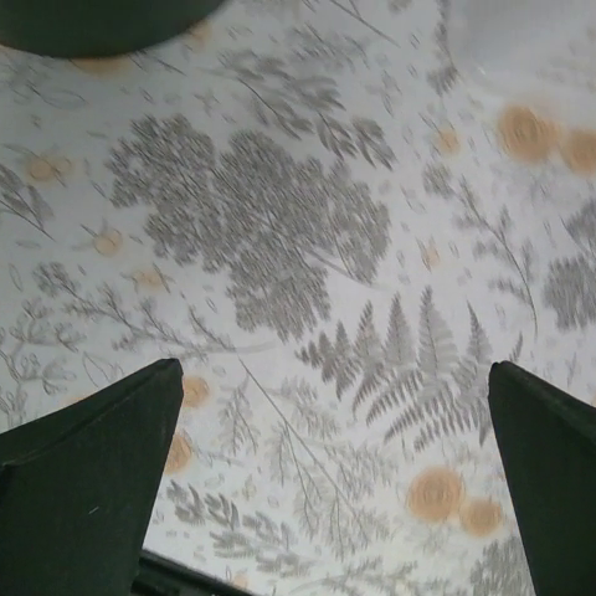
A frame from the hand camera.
fingertip-to-floral cloth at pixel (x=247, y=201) lateral offset = 5.0 centimeters to the left
